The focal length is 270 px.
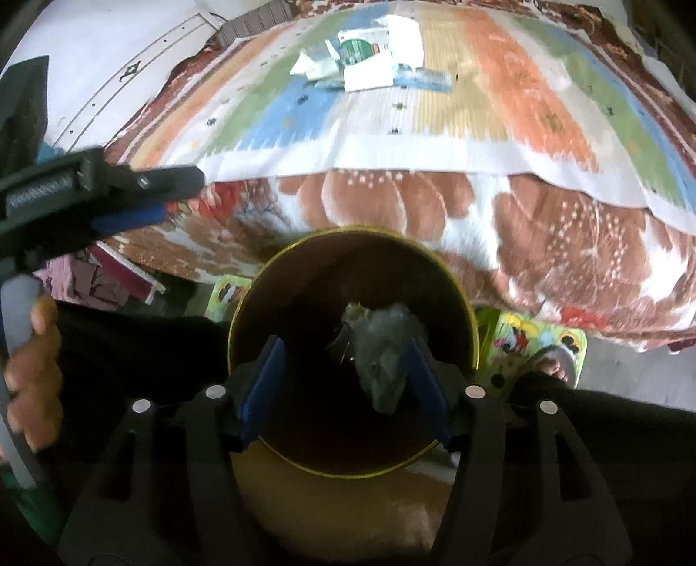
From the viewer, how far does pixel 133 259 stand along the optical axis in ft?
2.009

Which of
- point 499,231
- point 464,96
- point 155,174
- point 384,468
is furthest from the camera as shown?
point 464,96

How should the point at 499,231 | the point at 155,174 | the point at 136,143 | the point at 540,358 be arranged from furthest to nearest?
the point at 136,143 > the point at 540,358 > the point at 499,231 > the point at 155,174

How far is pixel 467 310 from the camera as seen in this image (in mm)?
211

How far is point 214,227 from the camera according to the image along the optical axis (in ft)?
1.130

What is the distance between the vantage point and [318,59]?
291 millimetres

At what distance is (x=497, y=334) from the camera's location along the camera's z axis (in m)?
0.420

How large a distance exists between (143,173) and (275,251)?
28.1cm

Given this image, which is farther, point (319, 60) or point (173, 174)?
point (319, 60)

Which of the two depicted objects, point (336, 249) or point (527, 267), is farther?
point (336, 249)

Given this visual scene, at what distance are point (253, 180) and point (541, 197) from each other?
0.297m

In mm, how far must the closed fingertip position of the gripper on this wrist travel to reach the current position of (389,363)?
266

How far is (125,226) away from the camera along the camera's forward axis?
136 millimetres

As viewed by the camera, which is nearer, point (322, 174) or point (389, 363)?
point (322, 174)

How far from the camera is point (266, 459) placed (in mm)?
242

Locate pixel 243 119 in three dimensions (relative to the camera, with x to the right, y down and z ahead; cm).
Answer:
(-15.6, -24.1, 33.9)

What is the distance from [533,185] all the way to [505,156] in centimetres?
3.6

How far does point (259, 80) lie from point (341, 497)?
67.0 centimetres

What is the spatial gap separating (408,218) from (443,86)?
0.200 m

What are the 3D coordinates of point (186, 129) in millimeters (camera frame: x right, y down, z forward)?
(-311, -287, 398)

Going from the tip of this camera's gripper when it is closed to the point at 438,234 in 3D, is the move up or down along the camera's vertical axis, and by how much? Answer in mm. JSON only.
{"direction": "up", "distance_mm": 75}

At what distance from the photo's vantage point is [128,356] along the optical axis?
8.13 inches

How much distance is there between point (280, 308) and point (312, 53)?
1.223 ft

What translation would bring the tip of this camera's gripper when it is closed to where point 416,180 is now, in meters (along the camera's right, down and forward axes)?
(0.062, -0.121, 0.091)

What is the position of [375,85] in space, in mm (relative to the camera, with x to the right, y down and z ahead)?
(38, -240, 274)

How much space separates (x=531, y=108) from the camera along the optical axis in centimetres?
22.0

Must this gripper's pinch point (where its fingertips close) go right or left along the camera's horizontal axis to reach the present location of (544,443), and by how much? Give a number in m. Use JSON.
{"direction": "right", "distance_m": 0.054}
